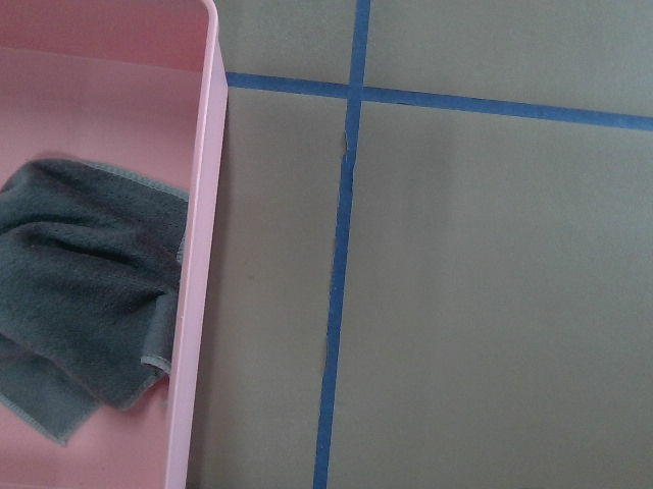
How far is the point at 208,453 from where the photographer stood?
340 millimetres

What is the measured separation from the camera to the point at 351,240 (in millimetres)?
343

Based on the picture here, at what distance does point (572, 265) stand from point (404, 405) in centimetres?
16.4

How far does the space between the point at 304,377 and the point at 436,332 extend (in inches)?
4.02

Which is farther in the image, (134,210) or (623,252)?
(623,252)

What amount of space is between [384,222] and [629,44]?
8.99 inches

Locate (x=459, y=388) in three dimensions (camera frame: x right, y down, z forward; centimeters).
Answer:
(9.8, 10.9, 35.1)

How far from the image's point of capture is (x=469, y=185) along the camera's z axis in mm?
347

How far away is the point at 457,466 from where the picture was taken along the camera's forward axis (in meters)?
0.352

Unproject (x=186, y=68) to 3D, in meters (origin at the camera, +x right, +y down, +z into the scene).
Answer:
(-0.098, -0.121, 0.326)

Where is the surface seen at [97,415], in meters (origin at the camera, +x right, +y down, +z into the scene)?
(-0.163, 0.122, 0.334)

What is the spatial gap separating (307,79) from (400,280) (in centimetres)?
16.0

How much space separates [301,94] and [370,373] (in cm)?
20.9

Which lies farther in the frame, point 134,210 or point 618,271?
point 618,271

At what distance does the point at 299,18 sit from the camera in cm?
33.5

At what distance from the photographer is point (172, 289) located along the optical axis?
0.306m

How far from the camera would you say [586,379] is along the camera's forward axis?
1.170 ft

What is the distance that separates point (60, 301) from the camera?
290 mm

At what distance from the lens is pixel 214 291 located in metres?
0.338

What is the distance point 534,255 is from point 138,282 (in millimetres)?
279
